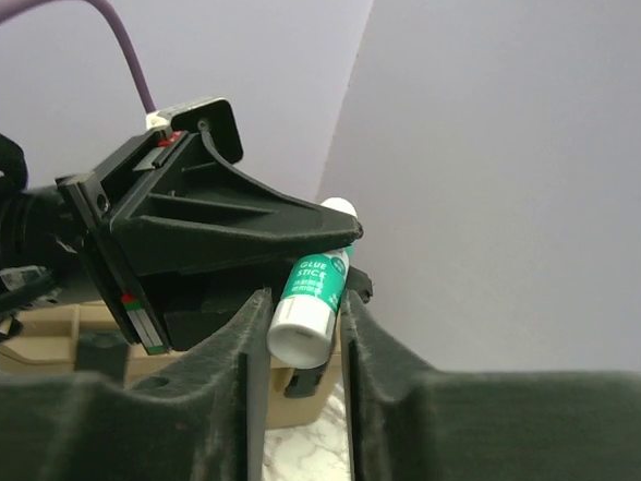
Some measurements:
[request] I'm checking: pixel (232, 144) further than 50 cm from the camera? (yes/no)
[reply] No
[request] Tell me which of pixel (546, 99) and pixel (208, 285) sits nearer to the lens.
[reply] Pixel (208, 285)
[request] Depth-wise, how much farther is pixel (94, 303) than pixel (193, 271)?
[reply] 30.4 cm
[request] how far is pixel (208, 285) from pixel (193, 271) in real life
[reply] 2.1 cm
